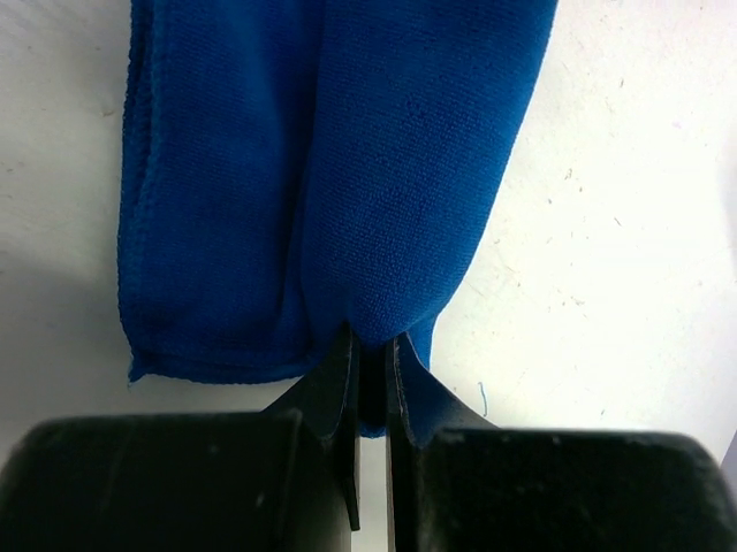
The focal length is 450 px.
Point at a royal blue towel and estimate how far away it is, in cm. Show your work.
Pixel: (318, 144)
Edge pixels: (122, 191), (495, 191)
Size in pixels = 495 - 122 = 373 px
Real size ≈ 11.3 cm
Distance = focal length × real size / size in pixels = 450 × 11.3 / 373 = 13.6 cm
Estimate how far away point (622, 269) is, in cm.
30.5
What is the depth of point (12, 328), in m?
0.131
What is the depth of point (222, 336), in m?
0.157
